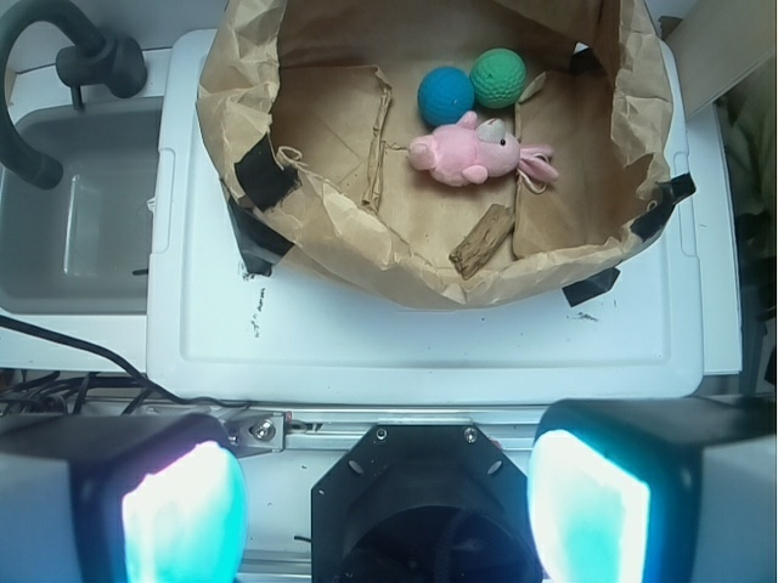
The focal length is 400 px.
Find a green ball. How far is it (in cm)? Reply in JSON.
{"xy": [499, 75], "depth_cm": 26.6}
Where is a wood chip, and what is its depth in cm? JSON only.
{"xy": [481, 242], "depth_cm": 27.9}
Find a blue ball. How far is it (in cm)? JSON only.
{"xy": [446, 96], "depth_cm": 26.6}
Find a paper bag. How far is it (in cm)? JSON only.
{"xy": [309, 114], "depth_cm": 30.0}
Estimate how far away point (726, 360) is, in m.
0.279
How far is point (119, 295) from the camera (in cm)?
30.9
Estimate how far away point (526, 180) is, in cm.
28.5
